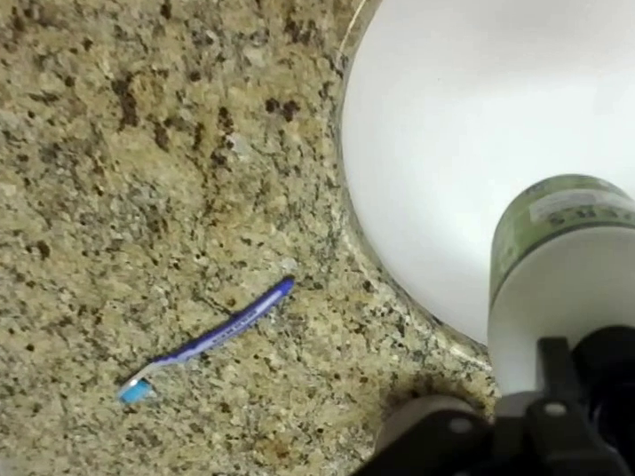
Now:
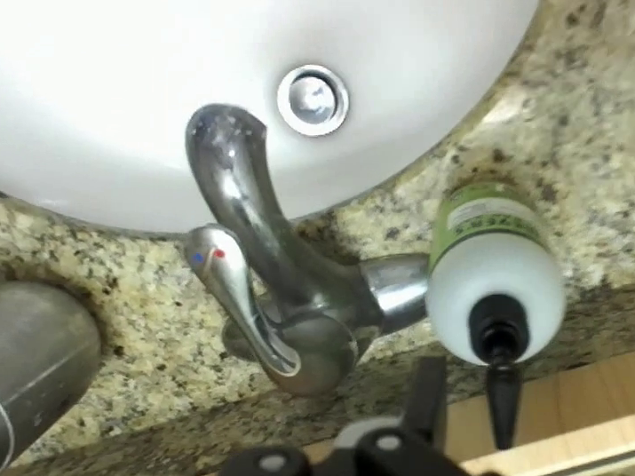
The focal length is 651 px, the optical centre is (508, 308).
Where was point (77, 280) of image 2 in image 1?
[478, 396]
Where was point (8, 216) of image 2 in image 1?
[446, 343]
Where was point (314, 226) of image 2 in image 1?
out of view
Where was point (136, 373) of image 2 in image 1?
hidden
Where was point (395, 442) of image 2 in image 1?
on the gripper
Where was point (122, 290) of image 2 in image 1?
hidden
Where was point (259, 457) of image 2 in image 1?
on the gripper
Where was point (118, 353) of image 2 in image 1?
hidden
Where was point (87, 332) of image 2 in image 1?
hidden
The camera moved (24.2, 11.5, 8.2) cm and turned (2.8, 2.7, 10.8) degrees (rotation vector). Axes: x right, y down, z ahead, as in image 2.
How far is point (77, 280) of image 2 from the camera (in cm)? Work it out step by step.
Match in image 1: (478, 396)
Lens distortion: small
Corrected for the turn = (478, 396) rotated by (-2.8, -2.7, -10.8) degrees = (467, 436)
Parallax in x = 467 - 77 = 390 px
Pixels from centre = 467 - 508 = -41 px
Depth = (focal length * move right - pixels from centre * move ahead) / parallax = (651 * 24.2 - (-41) * 8.2) / 390 = (15754.2 - (-336.2)) / 390 = 16090.4 / 390 = 41.3 cm
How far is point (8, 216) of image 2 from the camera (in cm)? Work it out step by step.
Match in image 1: (446, 343)
Lens distortion: small
Corrected for the turn = (446, 343) rotated by (-2.8, -2.7, -10.8) degrees = (425, 389)
Parallax in x = 425 - 8 = 417 px
Pixels from centre = 425 - 508 = -83 px
Depth = (focal length * move right - pixels from centre * move ahead) / parallax = (651 * 24.2 - (-83) * 8.2) / 417 = (15754.2 - (-680.6)) / 417 = 16434.8 / 417 = 39.4 cm
